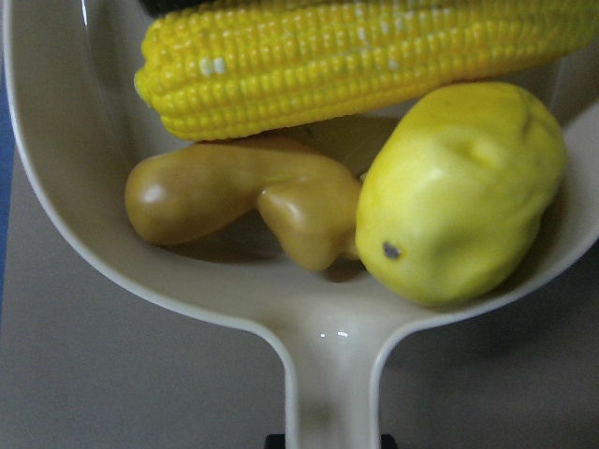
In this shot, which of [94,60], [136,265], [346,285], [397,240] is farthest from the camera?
[94,60]

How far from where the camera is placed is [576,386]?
7.64 inches

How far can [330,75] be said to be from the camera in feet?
0.47

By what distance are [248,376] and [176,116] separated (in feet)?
0.40

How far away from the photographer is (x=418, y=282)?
0.13 meters

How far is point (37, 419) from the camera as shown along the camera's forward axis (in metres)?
0.21

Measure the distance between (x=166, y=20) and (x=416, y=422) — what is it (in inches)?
7.67

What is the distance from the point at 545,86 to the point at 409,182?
0.10 metres

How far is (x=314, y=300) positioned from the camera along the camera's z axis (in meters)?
0.16

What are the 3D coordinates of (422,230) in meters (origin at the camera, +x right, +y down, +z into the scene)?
(0.034, 0.001, 0.121)

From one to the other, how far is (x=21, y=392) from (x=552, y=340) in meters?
0.25

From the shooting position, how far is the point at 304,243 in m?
0.16

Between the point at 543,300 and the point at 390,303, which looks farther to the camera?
the point at 543,300

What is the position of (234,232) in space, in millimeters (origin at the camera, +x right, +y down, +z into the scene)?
(-28, 2, 186)

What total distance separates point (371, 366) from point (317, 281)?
0.148 feet

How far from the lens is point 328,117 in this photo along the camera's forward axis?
0.512 feet

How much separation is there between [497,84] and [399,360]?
12.3cm

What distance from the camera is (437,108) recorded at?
0.434 feet

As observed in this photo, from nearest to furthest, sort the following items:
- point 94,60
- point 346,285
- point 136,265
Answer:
point 136,265 < point 346,285 < point 94,60

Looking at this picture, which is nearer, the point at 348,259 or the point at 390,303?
the point at 390,303

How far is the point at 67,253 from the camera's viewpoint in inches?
8.22

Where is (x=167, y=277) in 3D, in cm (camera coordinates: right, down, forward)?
(-4.6, 1.7, 15.1)
